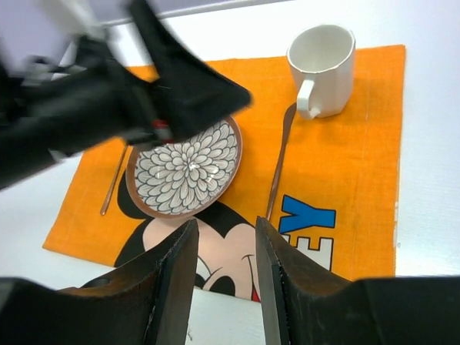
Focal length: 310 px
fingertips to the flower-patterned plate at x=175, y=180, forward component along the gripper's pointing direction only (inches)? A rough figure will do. 10 inches more.
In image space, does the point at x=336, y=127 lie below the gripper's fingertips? No.
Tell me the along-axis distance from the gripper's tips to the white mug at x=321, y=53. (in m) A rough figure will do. Still 0.32 metres.
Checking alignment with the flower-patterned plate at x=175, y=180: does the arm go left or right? Should be left.
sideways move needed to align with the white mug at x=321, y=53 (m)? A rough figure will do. 0.12 metres right, more or less.
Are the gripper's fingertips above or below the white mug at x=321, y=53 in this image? In the image, the gripper's fingertips are below the white mug at x=321, y=53.
